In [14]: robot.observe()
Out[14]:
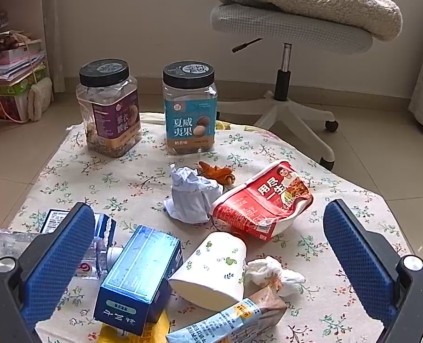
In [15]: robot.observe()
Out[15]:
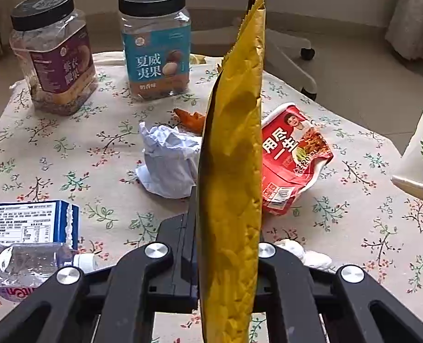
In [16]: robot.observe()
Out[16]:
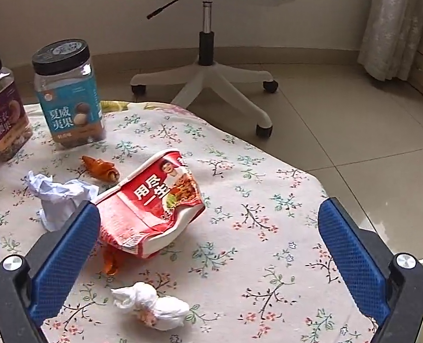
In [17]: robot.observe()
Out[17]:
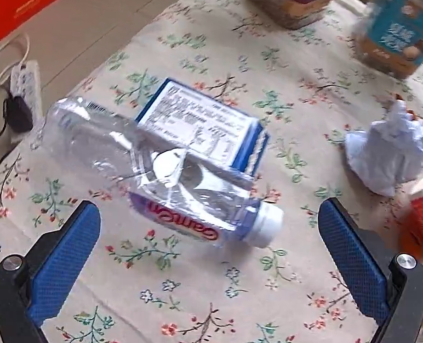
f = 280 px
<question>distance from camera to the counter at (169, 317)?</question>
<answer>It's about 18.6 cm away.</answer>
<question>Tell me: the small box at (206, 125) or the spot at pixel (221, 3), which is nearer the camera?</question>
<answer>The small box at (206, 125), by the look of it.</answer>
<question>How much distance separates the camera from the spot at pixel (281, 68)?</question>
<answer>It's roughly 28.7 cm from the lens.</answer>
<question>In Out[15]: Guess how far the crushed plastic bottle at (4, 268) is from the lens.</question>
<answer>Estimated at 18.9 cm.</answer>
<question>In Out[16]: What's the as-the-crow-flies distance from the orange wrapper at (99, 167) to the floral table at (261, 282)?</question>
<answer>Somewhere around 25.9 cm.</answer>
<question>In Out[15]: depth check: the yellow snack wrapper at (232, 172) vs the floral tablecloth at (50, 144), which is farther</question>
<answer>The floral tablecloth is more distant.</answer>
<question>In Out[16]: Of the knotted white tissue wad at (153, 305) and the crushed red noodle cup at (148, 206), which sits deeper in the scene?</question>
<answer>The crushed red noodle cup, it's more distant.</answer>
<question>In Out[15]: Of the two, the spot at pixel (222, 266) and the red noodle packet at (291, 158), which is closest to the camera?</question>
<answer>The spot at pixel (222, 266) is in front.</answer>
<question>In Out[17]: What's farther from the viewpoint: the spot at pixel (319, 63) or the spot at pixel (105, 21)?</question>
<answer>My answer is the spot at pixel (105, 21).</answer>
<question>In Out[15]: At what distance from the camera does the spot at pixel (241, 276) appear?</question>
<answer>Roughly 6.5 cm.</answer>
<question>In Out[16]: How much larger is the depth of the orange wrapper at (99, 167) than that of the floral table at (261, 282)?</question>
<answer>8.6 cm more distance.</answer>
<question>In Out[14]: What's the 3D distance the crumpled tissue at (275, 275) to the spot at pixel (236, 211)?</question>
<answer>9.6 cm or so.</answer>
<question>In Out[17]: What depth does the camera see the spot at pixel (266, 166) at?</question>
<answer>It's 24.2 cm away.</answer>
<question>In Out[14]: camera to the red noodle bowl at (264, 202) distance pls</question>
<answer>The camera is 38.9 cm from the red noodle bowl at (264, 202).</answer>
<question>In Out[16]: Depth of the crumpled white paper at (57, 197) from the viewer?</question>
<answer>Estimated at 26.6 cm.</answer>
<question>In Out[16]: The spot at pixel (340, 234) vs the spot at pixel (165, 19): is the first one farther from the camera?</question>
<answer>no</answer>
